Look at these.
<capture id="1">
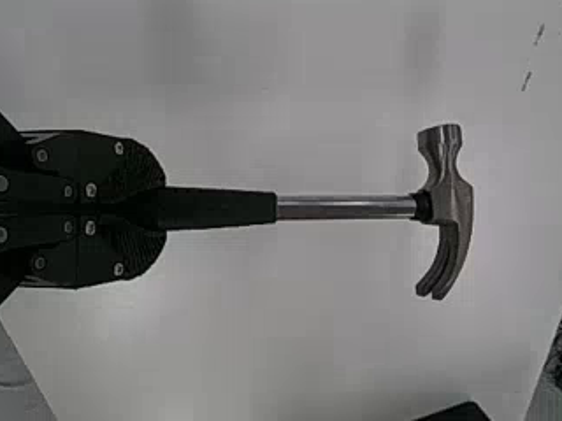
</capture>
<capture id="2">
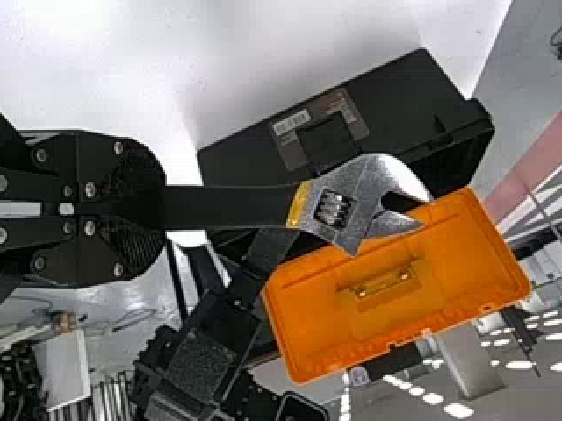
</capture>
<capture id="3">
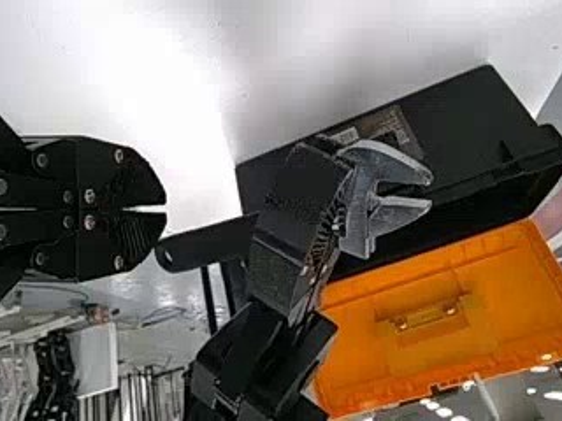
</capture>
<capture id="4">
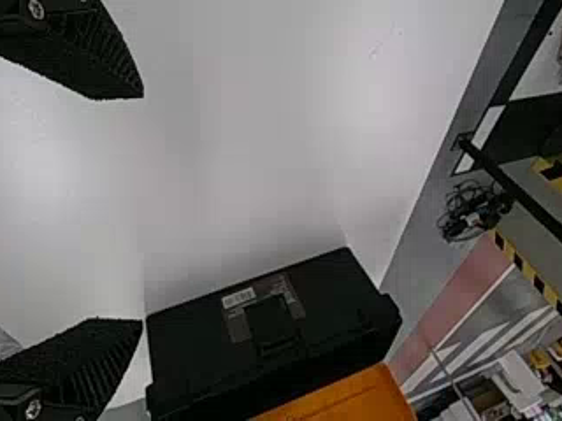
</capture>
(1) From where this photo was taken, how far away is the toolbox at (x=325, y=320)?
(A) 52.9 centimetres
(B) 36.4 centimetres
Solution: A
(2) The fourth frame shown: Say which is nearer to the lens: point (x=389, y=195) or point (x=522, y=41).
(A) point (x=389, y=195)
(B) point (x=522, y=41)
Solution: A
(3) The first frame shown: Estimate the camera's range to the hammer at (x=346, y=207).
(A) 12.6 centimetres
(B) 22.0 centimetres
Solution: B
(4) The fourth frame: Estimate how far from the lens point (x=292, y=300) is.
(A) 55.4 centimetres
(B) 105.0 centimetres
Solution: A
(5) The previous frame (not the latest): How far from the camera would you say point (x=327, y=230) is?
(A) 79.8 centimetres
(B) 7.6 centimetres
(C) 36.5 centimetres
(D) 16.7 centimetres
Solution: D
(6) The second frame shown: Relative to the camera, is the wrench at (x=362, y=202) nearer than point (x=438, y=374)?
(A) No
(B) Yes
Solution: B
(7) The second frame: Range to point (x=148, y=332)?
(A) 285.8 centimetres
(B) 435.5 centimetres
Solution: B
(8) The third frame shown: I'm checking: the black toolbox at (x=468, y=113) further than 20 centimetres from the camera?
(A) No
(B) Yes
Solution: B
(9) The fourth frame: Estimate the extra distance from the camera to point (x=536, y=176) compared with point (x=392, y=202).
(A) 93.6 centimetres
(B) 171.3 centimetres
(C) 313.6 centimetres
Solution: B
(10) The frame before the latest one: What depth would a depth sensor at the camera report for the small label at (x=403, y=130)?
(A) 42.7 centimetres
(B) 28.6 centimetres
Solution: A
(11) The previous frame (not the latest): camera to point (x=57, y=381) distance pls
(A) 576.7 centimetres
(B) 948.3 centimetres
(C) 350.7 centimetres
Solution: C
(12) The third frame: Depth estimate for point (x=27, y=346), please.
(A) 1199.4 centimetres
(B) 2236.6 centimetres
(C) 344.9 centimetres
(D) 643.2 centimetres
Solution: C
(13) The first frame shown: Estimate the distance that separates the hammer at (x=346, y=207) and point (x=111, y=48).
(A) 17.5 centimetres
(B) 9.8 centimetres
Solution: A
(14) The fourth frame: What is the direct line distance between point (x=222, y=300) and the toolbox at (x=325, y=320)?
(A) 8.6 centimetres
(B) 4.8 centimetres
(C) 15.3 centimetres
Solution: C
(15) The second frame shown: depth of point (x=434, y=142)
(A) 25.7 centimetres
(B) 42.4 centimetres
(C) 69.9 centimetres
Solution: B
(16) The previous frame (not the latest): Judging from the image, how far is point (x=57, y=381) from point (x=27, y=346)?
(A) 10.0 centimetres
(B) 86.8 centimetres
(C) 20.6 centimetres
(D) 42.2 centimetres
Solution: D
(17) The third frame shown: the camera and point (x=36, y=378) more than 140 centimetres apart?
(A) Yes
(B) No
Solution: A
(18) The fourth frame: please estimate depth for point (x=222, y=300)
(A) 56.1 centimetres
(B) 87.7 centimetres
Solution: A
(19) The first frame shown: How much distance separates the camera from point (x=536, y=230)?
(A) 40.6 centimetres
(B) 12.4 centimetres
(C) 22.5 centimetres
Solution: A
